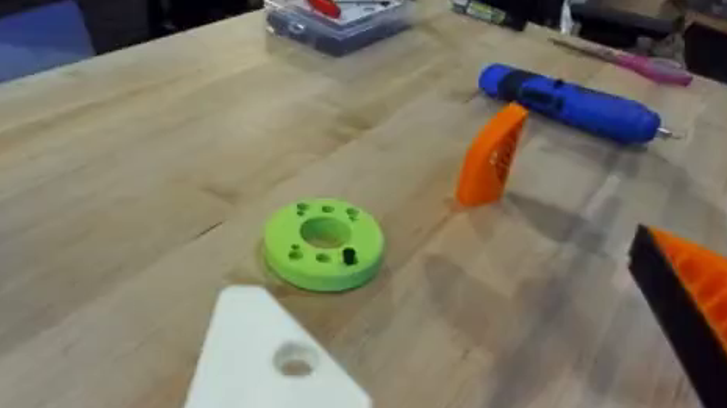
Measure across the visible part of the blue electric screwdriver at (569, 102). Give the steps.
Actual span ~ 23.5 cm
Edge pixels: (483, 73), (672, 137)
Span in the image = sqrt((672 - 483)**2 + (137 - 73)**2) = 200 px
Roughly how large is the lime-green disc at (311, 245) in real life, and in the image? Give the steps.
Actual span ~ 8.5 cm
Edge pixels: (265, 245), (383, 245)
Span in the image = 383 - 265 = 118 px
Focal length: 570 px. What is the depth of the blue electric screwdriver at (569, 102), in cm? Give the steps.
Depth = focal length * actual span / span in the image = 570 * 23.5 / 200 = 67.0 cm
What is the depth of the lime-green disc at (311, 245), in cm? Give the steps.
Depth = focal length * actual span / span in the image = 570 * 8.5 / 118 = 41.1 cm
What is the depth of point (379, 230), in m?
0.426
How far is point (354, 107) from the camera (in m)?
0.629
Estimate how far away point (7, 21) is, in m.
1.395
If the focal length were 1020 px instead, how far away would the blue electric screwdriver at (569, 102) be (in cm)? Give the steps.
Depth = focal length * actual span / span in the image = 1020 * 23.5 / 200 = 119.8 cm
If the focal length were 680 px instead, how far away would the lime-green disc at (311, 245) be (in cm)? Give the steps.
Depth = focal length * actual span / span in the image = 680 * 8.5 / 118 = 49.0 cm
